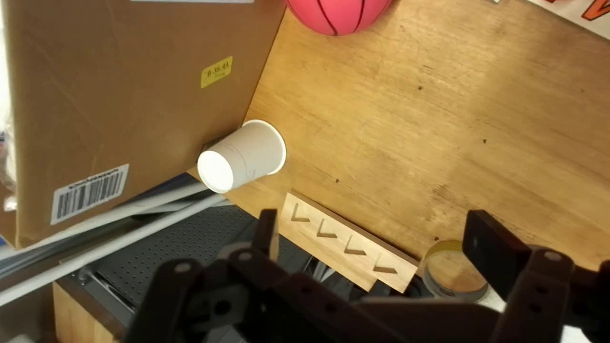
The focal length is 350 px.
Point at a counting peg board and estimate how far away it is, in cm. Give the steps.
Position in the image: (352, 251)
Edges: (282, 211), (407, 284)
Size in the image = √((407 - 282)² + (284 - 211)²) = 145 px
True size ≈ 21.5 cm
Distance = focal length × true size / size in the image = 350 × 21.5 / 145 = 51.9 cm
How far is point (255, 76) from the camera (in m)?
0.480
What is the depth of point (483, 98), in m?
0.375
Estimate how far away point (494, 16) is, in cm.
34.4
